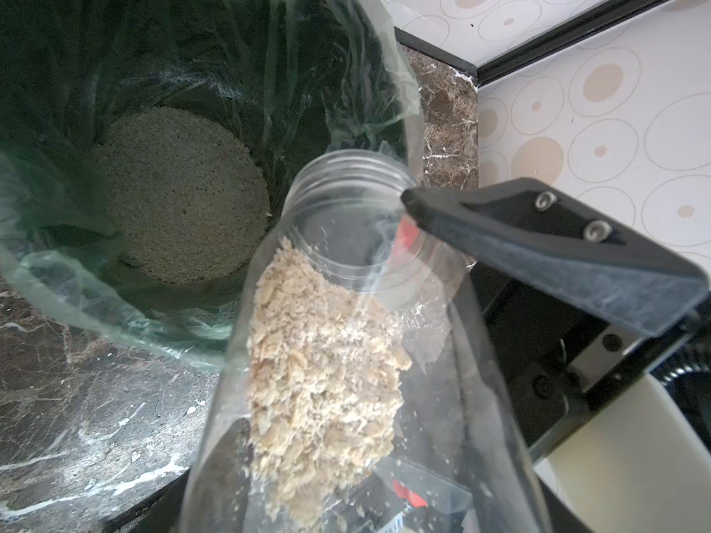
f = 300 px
Can you tell if the point at (x=213, y=84) is closer to the camera than the green liner at pixel (x=27, y=258)? Write 1 for yes and 0 for no. Answer: 0
Can you tell if the point at (x=368, y=76) is closer to the camera than the point at (x=704, y=136)? Write 1 for yes and 0 for no. Answer: 1
Can you tell if the point at (x=107, y=55) is closer to the camera than the point at (x=10, y=421)? Write 1 for yes and 0 for no. Answer: 1
Can you tell if the point at (x=89, y=98) is closer to the camera than the point at (x=178, y=205)? Write 1 for yes and 0 for no. Answer: 1
